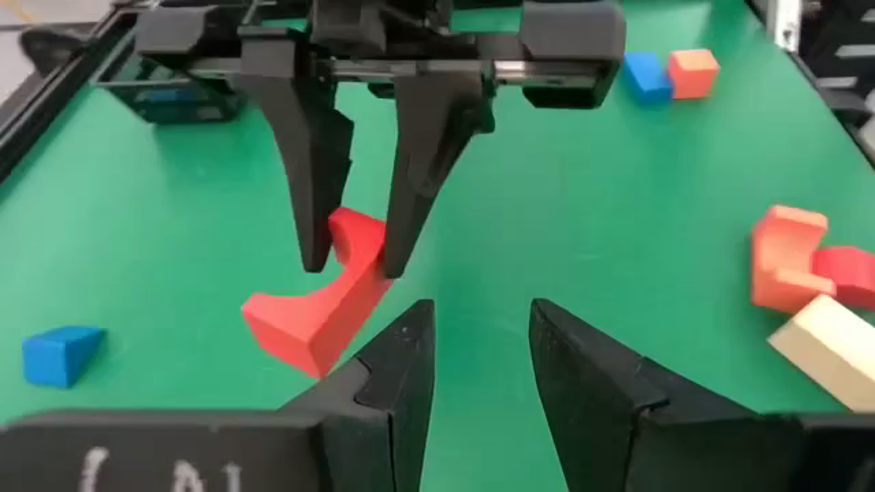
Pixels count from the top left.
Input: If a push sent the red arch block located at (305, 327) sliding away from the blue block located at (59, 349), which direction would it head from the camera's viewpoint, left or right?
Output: Right.
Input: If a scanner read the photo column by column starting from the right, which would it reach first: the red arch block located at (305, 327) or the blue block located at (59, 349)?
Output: The red arch block.
